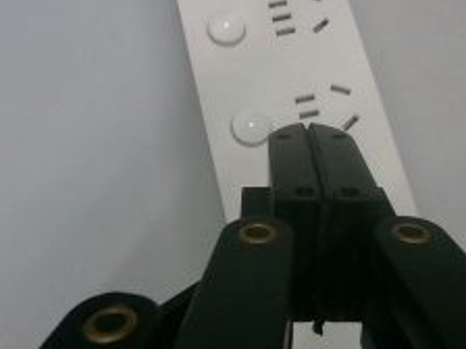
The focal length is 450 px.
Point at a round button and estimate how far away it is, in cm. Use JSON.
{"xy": [250, 127], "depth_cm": 16.7}
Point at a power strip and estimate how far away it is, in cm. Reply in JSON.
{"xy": [281, 48], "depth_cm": 17.7}
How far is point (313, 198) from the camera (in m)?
0.085
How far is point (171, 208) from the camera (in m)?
0.191
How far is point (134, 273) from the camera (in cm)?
18.5
